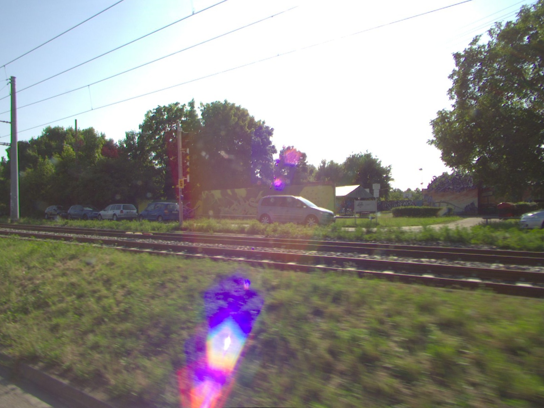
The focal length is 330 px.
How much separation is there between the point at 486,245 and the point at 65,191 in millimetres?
40653

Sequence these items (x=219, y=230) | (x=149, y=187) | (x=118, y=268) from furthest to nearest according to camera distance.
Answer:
(x=149, y=187)
(x=219, y=230)
(x=118, y=268)

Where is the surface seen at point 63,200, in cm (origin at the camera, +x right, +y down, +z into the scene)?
(-2452, -38, 3828)

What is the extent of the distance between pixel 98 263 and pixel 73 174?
4032cm

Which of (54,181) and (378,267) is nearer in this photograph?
(378,267)

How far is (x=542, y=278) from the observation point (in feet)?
17.0

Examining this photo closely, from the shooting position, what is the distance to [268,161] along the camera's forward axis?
46998mm

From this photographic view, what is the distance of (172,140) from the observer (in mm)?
38494

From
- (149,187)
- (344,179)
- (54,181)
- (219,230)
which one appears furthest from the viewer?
(344,179)

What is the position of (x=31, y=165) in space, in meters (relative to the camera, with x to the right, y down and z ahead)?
(-33.07, -5.05, 44.85)

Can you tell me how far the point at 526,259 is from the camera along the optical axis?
21.5 ft

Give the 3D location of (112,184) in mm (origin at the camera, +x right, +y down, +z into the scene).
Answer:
(-16235, -1906, 33351)

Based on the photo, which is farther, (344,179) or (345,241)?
(344,179)

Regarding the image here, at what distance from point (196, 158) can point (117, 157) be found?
1013cm

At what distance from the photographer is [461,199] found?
40.3m

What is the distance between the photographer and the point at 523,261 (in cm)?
660

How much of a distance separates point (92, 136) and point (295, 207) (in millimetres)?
28646

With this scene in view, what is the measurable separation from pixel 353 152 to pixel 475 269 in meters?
71.2

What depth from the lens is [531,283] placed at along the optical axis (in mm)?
5146

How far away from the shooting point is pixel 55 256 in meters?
5.97

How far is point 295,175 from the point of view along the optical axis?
5168 cm

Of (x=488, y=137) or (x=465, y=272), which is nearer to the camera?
(x=465, y=272)

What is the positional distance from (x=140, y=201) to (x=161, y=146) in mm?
7563
